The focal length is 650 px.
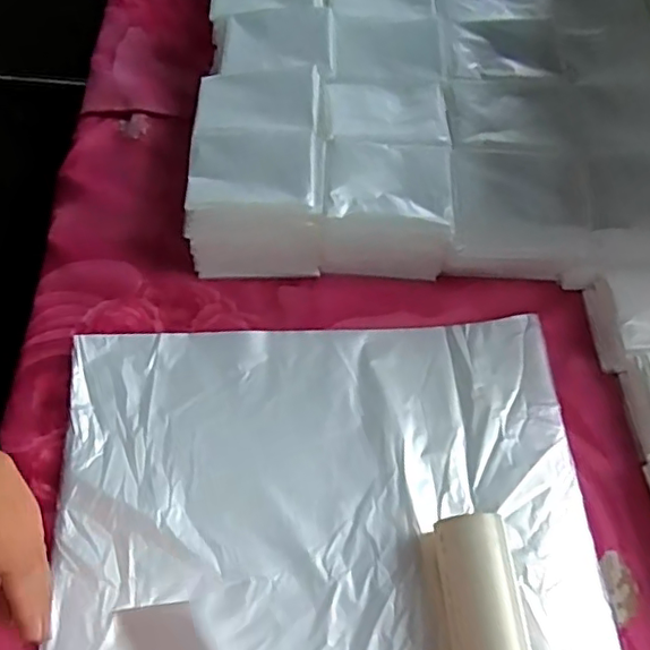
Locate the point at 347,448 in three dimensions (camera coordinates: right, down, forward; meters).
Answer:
(0.013, 0.079, 0.412)

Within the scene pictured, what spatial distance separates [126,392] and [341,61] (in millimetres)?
292

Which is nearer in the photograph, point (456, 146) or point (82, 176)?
point (456, 146)

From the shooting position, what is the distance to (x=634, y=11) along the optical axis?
55.2 cm

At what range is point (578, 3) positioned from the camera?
0.56m

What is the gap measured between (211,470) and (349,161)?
0.22 meters

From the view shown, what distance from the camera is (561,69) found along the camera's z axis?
0.51m

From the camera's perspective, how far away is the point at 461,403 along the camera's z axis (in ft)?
1.40

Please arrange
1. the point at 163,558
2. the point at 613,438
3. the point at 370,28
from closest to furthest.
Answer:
1. the point at 163,558
2. the point at 613,438
3. the point at 370,28

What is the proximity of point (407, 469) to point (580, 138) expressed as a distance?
0.26 metres

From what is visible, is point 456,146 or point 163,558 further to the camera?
point 456,146

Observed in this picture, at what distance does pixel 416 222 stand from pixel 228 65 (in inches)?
7.87

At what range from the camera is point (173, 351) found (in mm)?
430

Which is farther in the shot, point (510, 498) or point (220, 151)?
point (220, 151)

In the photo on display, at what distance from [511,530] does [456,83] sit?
1.053 ft

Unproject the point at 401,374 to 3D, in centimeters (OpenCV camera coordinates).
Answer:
(5.1, 3.3, 43.9)

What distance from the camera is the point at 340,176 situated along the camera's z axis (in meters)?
0.44

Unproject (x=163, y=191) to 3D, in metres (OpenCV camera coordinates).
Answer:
(-0.123, -0.100, 0.491)

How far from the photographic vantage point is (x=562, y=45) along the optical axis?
1.707 ft

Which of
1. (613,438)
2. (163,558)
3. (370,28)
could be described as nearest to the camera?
(163,558)

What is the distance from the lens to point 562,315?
47.2 centimetres

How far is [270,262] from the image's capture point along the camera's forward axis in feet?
1.51

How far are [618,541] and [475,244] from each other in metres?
0.20
